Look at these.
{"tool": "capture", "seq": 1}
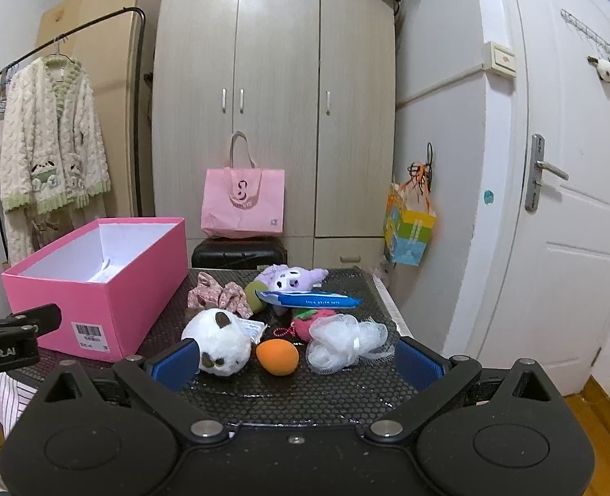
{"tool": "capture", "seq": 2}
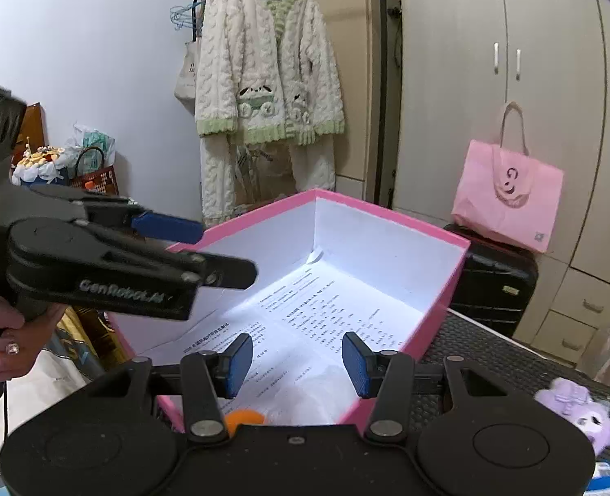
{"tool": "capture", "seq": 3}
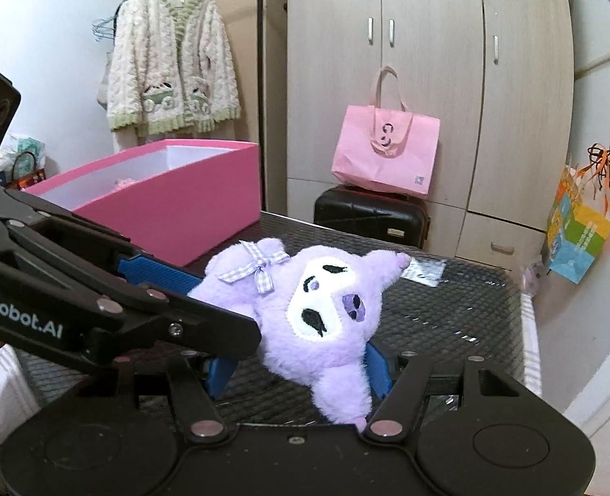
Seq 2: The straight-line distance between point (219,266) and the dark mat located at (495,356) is 30.9 cm.
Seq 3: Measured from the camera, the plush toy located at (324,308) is 13.4 cm away.
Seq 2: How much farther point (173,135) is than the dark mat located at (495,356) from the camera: 104.9 cm.
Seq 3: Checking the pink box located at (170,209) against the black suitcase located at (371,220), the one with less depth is the pink box.
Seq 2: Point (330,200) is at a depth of 37.9 cm.
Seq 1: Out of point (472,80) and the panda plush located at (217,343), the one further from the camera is point (472,80).
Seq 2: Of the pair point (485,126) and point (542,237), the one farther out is point (485,126).
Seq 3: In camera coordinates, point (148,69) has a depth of 84.4 cm.
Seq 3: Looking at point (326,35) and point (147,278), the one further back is point (326,35).
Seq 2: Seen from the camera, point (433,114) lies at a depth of 86.0 cm.
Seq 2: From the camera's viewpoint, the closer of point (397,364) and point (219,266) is point (397,364).
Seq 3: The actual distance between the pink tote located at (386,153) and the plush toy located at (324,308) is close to 84.9 cm.
